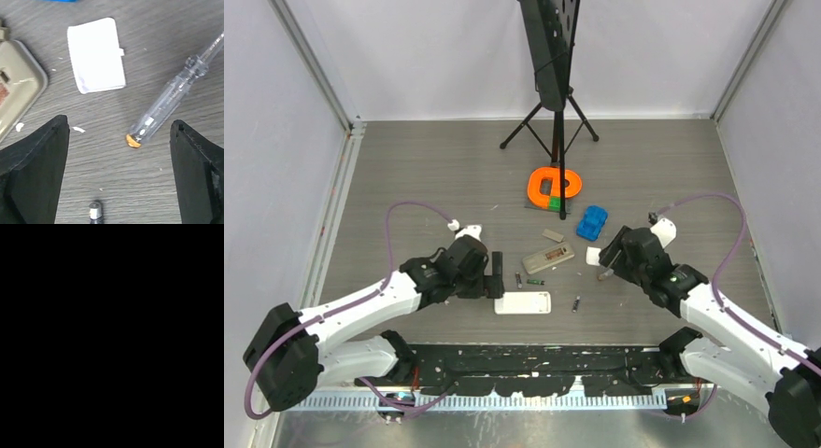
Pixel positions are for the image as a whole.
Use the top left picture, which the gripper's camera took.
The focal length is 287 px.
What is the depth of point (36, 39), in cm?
22.8
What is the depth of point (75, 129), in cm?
22.8
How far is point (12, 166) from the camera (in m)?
0.084
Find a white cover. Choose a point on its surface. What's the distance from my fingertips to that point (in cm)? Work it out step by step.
Where the fingertips would meet: at (117, 125), depth ≈ 14.9 cm
White cover: at (96, 63), depth ≈ 20.3 cm
Ahead = object depth - fingertip depth = 20.3 - 14.9 = 5.4 cm
Right of the fingertips ≈ -1.6 cm
Down from the fingertips ≈ -3.8 cm
Distance = √(ahead² + right² + down²) = √(5.4² + (-1.6)² + (-3.8)²) = 6.8 cm
